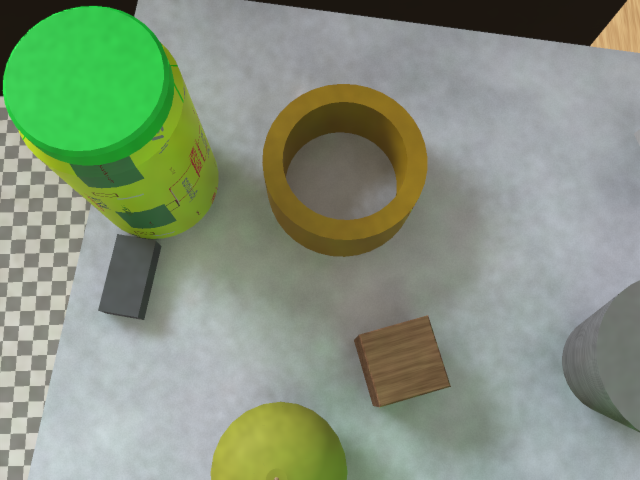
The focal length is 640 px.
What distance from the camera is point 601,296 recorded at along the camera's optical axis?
0.42 meters

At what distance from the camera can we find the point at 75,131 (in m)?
0.28

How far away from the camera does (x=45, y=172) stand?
0.43m

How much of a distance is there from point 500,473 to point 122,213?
275 mm

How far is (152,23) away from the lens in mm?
461

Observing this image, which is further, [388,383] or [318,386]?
[318,386]

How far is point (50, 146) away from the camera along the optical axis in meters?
0.28

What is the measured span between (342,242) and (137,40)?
0.16 metres

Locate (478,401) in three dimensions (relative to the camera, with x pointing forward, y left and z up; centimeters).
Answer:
(40.4, -10.0, -10.2)

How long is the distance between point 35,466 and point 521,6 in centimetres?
80.5

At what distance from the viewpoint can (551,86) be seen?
455 millimetres

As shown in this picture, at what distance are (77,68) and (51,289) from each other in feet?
0.59

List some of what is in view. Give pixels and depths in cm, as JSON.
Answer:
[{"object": "block", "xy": [130, 277], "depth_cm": 40.2}]

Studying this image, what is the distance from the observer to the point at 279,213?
39.5cm

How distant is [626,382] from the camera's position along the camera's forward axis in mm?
328

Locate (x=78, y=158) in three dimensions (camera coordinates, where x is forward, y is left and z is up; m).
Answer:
(0.283, 0.107, 0.036)

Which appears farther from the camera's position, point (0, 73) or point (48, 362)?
point (0, 73)
